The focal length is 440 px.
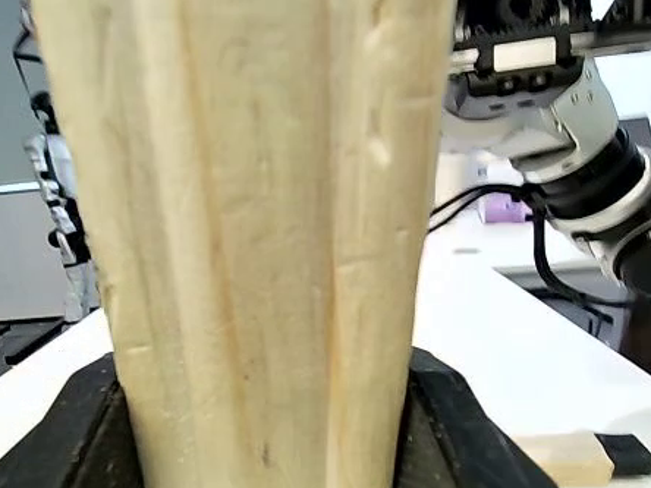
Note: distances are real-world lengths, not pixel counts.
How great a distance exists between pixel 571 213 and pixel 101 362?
1.097ft

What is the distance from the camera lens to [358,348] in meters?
0.060

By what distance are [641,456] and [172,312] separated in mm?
367

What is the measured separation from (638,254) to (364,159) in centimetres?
35.2

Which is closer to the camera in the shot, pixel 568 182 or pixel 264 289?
pixel 264 289

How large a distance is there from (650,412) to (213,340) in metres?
0.456

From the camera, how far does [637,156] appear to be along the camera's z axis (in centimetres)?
32.4

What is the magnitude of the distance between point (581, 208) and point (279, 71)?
1.074 feet

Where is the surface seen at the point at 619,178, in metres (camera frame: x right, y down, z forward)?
(0.186, -0.039, 0.318)

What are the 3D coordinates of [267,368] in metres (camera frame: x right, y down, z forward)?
(-0.008, 0.017, 0.060)

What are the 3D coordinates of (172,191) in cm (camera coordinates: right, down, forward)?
(-1.9, -0.7, 5.5)

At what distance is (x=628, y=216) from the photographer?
32.9cm

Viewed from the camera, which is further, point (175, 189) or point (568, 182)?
point (568, 182)

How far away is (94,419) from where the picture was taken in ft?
0.189

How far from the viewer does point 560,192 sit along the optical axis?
32.3cm

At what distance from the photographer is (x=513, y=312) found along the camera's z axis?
0.643 metres

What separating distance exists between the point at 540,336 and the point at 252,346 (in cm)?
57.9

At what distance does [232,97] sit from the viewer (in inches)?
2.11

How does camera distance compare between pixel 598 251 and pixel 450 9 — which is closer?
pixel 450 9

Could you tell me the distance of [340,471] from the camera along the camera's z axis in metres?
0.065

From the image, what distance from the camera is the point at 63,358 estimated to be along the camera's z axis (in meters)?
0.520
